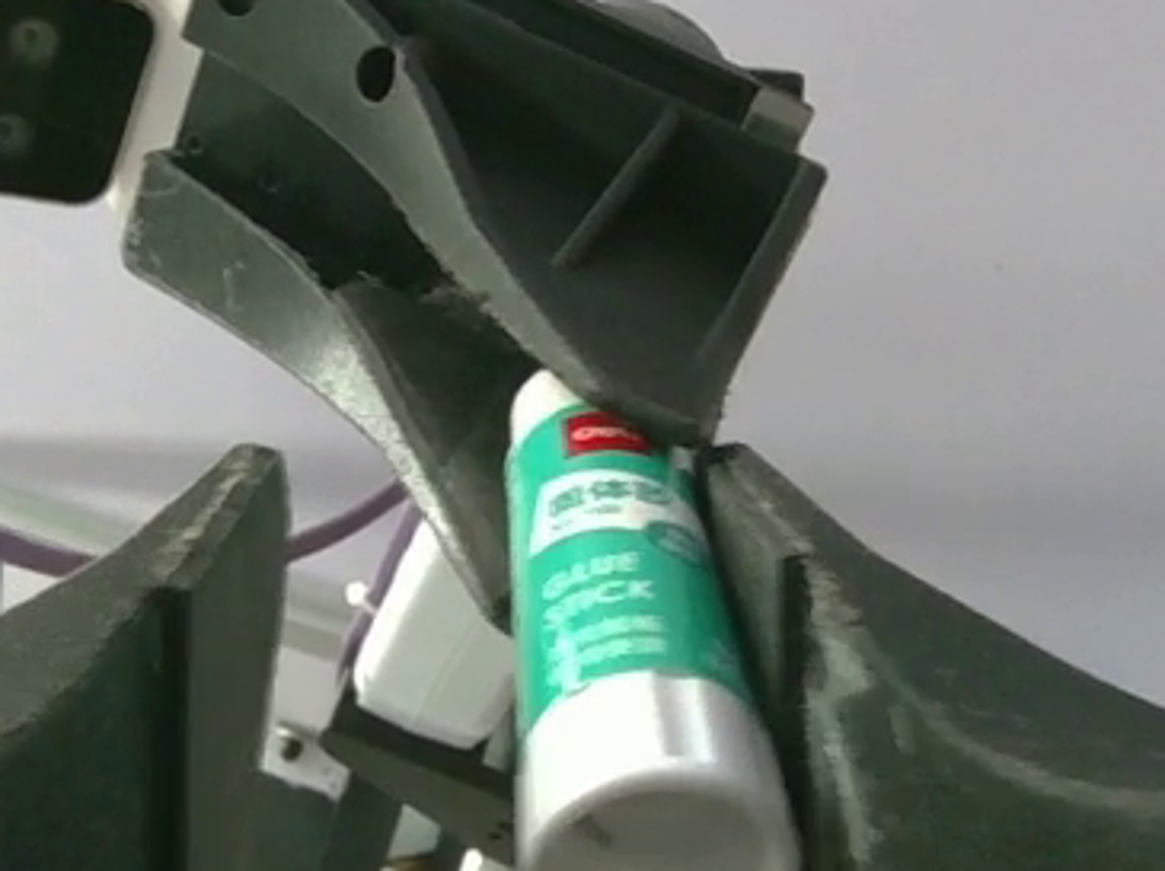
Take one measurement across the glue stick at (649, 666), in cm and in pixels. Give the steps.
True size ≈ 1.8 cm
Opposite edges: (521, 699), (734, 645)
Size in the image = √((734 − 521)² + (699 − 645)²) = 220 px
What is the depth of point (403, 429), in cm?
17.6
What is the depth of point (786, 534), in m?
0.126
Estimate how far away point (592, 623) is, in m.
0.114
